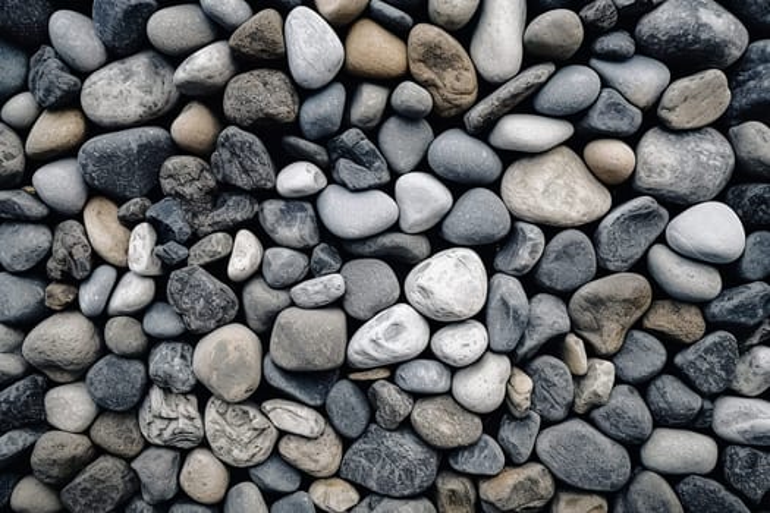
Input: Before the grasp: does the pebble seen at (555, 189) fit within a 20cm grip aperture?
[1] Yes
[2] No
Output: [1] Yes
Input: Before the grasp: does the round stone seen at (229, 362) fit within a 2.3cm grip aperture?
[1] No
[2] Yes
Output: [1] No
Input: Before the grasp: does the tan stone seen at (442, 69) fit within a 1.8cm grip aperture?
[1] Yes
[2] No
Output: [2] No
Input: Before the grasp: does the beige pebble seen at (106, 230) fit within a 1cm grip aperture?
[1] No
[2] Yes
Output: [1] No
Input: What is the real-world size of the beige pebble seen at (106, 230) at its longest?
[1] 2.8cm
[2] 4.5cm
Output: [2] 4.5cm
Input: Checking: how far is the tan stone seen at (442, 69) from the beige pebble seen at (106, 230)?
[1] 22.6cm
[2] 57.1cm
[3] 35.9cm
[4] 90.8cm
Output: [1] 22.6cm
